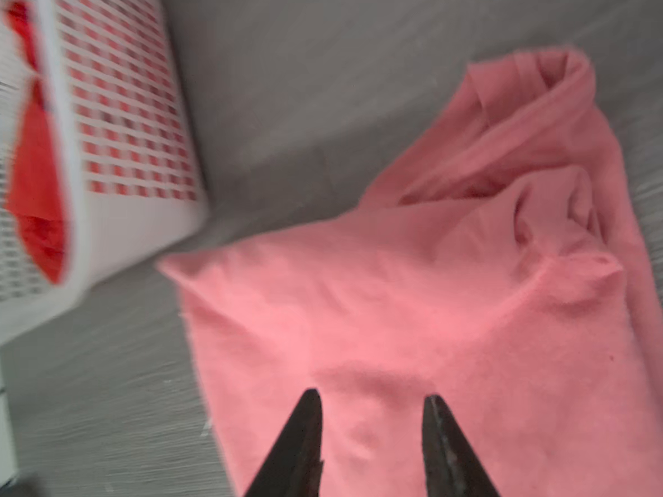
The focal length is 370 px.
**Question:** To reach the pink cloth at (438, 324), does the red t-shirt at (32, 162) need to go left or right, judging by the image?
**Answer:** Right.

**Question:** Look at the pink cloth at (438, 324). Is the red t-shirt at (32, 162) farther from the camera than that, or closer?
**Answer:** Farther.

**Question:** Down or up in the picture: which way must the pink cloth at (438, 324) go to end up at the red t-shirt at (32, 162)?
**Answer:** Up.

